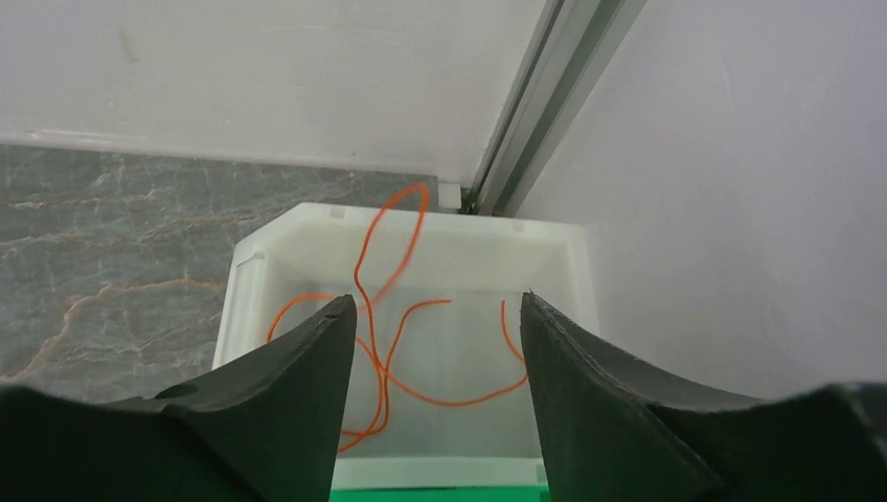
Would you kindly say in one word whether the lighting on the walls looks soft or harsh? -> Soft
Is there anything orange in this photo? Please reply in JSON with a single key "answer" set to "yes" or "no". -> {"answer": "yes"}
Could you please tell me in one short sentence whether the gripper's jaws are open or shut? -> The gripper's jaws are open.
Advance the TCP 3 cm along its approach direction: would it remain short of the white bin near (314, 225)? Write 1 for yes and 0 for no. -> 1
